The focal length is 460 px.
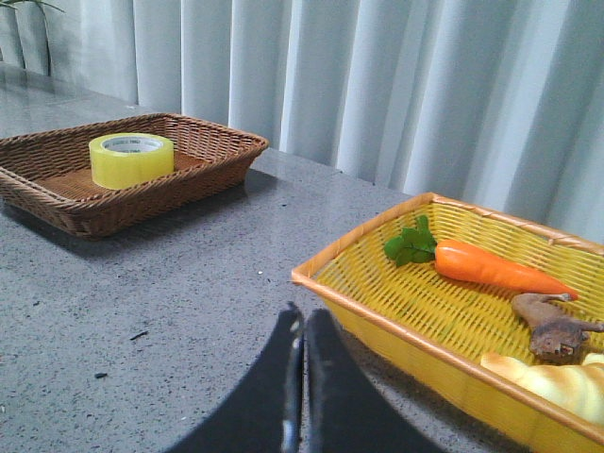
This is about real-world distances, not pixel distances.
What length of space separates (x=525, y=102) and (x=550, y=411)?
0.485 meters

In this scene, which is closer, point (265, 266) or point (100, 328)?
point (100, 328)

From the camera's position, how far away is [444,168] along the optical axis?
2.445 ft

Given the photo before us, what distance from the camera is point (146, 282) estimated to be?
462 mm

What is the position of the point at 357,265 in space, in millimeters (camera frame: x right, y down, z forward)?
(50, 48, 454)

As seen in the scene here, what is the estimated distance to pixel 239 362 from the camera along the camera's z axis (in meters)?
0.376

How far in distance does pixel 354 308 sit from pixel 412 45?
51.5 centimetres

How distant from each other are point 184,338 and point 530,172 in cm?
53.9

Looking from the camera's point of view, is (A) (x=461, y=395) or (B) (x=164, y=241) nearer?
(A) (x=461, y=395)

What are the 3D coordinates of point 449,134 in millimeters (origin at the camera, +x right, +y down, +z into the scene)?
(223, -128, 720)

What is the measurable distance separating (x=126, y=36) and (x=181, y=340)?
0.846m

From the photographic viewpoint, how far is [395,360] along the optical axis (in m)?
0.373

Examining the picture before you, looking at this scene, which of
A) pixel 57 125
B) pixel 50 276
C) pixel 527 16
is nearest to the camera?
pixel 50 276

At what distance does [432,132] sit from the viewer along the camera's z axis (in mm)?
724

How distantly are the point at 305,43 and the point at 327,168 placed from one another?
0.701 feet

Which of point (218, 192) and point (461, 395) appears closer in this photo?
point (461, 395)

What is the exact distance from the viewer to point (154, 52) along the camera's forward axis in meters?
0.986

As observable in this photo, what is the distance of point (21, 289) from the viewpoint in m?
0.434

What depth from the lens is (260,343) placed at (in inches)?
15.68

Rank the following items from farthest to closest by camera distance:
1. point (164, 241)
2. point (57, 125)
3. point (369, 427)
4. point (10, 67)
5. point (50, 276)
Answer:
1. point (10, 67)
2. point (57, 125)
3. point (164, 241)
4. point (50, 276)
5. point (369, 427)

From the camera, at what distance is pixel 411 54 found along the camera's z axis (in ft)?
2.376

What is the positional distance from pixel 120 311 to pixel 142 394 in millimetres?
104

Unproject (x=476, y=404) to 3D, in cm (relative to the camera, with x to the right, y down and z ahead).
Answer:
(11.8, 13.0, 32.3)
